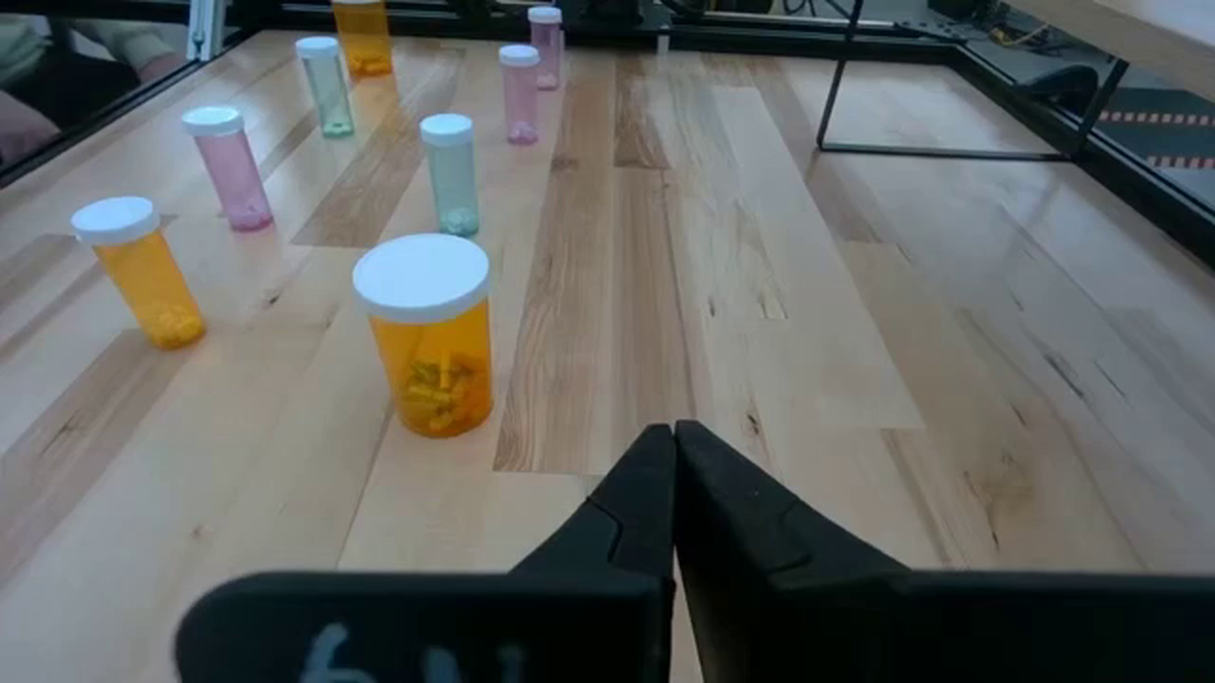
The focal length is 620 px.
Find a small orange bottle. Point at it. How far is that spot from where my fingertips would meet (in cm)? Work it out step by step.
Where the fingertips would meet: at (676, 447), depth: about 10.9 cm
Small orange bottle: at (424, 274), depth: about 20.6 cm
Forward = object depth - fingertip depth = 20.6 - 10.9 = 9.7 cm
Right of the fingertips: about -7.5 cm
Down from the fingertips: about -4.2 cm
Total distance = sqrt(forward^2 + right^2 + down^2) = sqrt(9.7^2 + (-7.5)^2 + (-4.2)^2) = 13.0 cm
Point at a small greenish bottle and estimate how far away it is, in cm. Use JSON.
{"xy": [314, 48], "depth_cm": 40.0}
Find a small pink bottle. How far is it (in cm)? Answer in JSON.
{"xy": [213, 122], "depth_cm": 30.3}
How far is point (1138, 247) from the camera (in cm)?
38.4
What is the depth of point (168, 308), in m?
0.257
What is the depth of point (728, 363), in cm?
28.0
